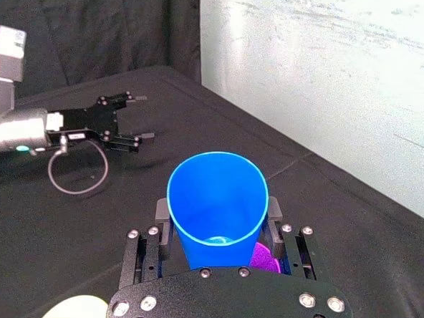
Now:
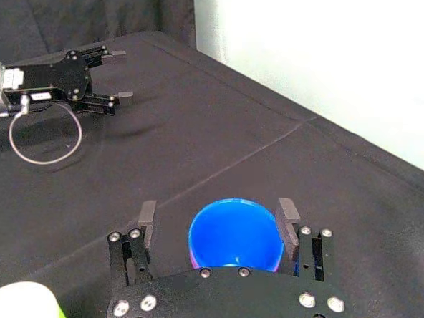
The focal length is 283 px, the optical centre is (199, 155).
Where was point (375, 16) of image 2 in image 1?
[361, 62]
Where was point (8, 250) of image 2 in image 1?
[49, 269]
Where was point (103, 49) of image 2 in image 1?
[128, 94]
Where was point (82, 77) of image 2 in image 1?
[111, 120]
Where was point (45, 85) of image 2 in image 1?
[81, 127]
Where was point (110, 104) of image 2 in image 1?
[135, 144]
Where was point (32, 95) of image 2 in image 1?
[69, 135]
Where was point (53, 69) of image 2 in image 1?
[86, 112]
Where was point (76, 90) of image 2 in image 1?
[107, 132]
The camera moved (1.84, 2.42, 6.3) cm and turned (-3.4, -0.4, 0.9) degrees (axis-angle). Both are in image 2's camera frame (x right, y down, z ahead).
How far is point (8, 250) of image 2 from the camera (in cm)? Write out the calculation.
Match in image 1: (49, 269)
Lens distortion: small
With the camera's turn undone = (49, 269) rotated by (3.4, 0.4, -0.9) degrees = (56, 252)
Disparity in x = 56 - 8 = 48 px
Pixels from centre = 56 - 199 = -143 px
Depth = (focal length * move right - pixels from centre * move ahead) / disparity = (283 * 1.84 - (-143) * 6.3) / 48 = (520.72 - (-900.9)) / 48 = 1421.62 / 48 = 29.6 cm
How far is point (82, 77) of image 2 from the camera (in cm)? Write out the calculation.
Match in image 1: (111, 120)
Lens distortion: small
With the camera's turn undone = (111, 120) rotated by (3.4, 0.4, -0.9) degrees = (112, 104)
Disparity in x = 112 - 82 = 30 px
Pixels from centre = 112 - 199 = -87 px
Depth = (focal length * move right - pixels from centre * move ahead) / disparity = (283 * 1.84 - (-87) * 6.3) / 30 = (520.72 - (-548.1)) / 30 = 1068.82 / 30 = 35.6 cm
